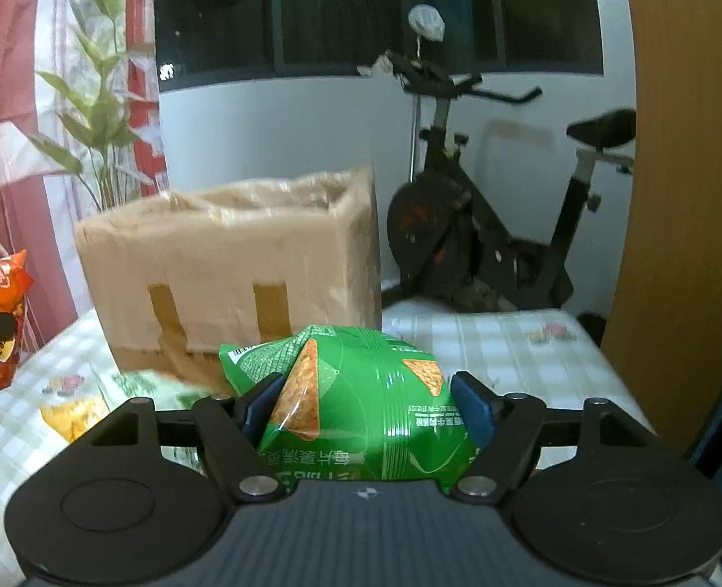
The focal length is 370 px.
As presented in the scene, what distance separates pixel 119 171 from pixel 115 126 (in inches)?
4.19

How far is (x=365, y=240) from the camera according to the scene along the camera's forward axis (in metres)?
0.310

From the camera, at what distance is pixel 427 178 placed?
4.318 ft

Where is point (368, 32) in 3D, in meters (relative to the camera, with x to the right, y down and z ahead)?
(0.030, -1.238, 1.445)

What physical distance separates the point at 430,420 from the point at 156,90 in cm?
100.3

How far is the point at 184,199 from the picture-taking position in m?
0.452

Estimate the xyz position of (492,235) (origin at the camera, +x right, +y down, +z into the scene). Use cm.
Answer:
(43.0, -18.8, 114.9)

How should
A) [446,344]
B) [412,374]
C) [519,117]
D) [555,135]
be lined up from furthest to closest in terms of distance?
[519,117] > [555,135] > [446,344] > [412,374]

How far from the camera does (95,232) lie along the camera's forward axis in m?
0.280

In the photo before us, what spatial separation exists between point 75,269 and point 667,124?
1.122 meters

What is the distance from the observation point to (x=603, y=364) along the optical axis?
1.304ft

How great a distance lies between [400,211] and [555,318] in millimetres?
1066

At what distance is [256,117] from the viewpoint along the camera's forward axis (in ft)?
3.904

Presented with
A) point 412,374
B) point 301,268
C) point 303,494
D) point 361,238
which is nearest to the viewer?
point 303,494

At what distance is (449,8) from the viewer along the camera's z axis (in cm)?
139.8

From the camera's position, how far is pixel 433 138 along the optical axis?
123.7 cm

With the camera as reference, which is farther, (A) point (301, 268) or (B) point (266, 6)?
(B) point (266, 6)

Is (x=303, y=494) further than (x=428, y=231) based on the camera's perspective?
No

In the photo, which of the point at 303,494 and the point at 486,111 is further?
the point at 486,111

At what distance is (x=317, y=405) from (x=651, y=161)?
0.656 meters

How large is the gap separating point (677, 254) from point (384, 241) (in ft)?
4.356

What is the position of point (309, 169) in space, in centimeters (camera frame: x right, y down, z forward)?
(-20.2, -48.6, 138.7)

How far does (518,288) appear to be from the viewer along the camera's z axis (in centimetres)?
114.1
